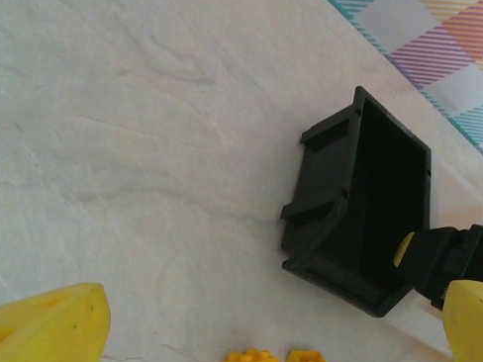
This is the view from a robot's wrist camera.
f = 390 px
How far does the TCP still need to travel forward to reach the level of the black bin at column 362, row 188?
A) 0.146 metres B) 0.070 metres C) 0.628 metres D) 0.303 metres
D) 0.303 metres
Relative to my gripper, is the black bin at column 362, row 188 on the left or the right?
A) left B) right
B) right
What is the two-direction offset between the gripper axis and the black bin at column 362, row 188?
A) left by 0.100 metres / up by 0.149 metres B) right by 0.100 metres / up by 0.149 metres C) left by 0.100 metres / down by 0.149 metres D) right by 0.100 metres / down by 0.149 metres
D) right by 0.100 metres / down by 0.149 metres
